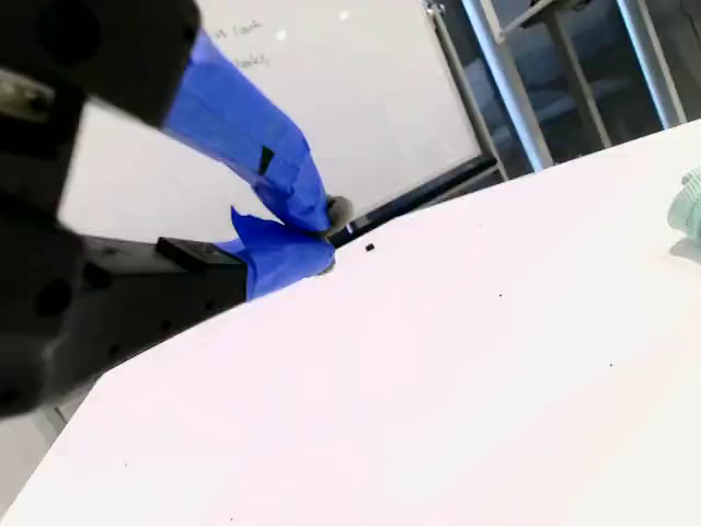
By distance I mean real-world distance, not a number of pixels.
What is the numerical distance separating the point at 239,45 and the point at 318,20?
15.9cm

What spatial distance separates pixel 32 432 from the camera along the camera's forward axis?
2.454ft

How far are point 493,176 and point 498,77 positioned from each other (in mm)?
849

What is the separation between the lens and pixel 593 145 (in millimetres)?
1709

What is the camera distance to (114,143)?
0.786 metres

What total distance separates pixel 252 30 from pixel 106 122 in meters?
0.304

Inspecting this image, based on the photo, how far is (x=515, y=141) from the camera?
1733 mm

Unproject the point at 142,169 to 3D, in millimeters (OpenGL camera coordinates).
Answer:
(-388, 155, -801)

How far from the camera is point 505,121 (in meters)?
1.716

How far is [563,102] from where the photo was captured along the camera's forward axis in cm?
170.4

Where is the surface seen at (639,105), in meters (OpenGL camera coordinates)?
(0.894, 0.552, -1.633)

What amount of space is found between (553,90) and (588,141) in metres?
0.238

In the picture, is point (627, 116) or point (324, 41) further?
point (627, 116)

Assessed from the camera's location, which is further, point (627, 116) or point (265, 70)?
point (627, 116)

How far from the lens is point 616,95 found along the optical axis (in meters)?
1.651

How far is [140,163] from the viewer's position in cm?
80.0

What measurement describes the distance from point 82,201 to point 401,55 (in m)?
0.648

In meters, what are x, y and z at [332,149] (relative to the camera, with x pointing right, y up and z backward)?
(-0.082, 0.221, -0.907)

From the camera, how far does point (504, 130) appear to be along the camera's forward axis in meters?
1.717

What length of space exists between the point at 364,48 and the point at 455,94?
0.214m
